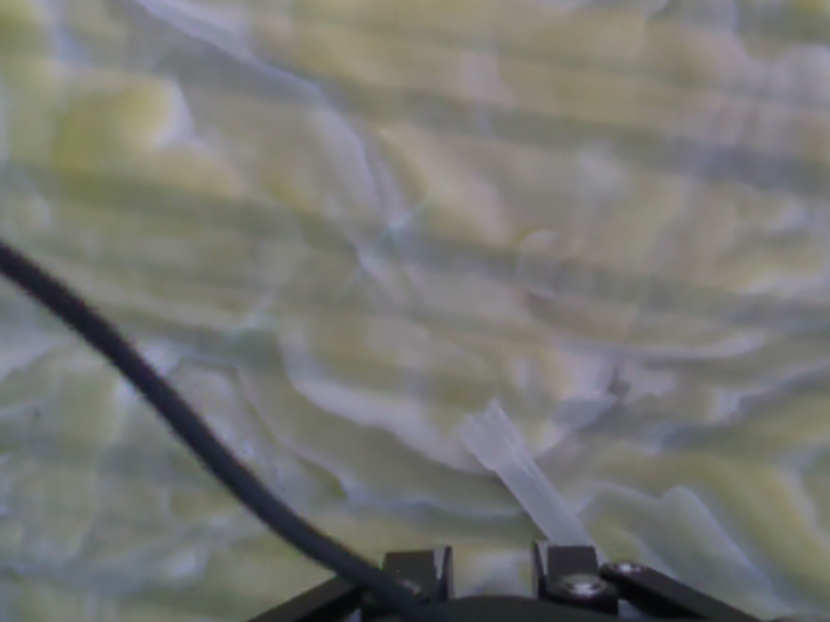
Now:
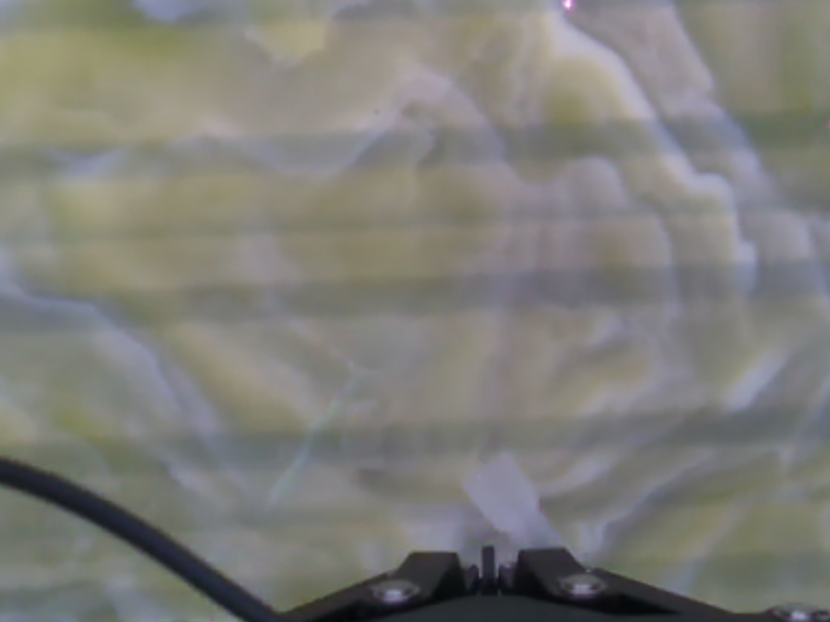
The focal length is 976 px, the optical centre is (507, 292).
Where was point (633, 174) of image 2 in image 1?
out of view
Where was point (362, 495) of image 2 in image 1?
[525, 318]
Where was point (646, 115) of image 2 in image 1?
out of view
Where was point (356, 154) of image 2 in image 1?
out of view
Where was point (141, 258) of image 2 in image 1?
[370, 50]
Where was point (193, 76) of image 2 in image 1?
out of view
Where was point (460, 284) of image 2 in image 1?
[662, 143]
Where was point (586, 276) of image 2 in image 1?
[784, 161]
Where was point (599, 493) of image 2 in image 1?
[743, 366]
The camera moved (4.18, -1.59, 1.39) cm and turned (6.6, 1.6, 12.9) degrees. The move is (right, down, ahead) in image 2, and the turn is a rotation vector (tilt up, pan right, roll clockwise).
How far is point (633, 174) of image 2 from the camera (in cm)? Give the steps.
Same point in image 1: out of view, so can't triangulate
Depth by eye ≈ 26.5 cm
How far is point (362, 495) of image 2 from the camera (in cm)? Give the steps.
Same point in image 1: (525, 318)
Lens distortion: small
Without the rotation = (525, 318) rotated by (-6.6, -1.6, -12.9) degrees = (516, 429)
Parallax in x = 516 − 362 = 154 px
Pixels from centre = 516 − 507 = 9 px
Depth = (focal length × move right − pixels from centre × move ahead) / parallax = (976 × 4.18 − 9 × 1.39) / 154 = (4079.68 − 12.51) / 154 = 4067.17 / 154 = 26.4 cm
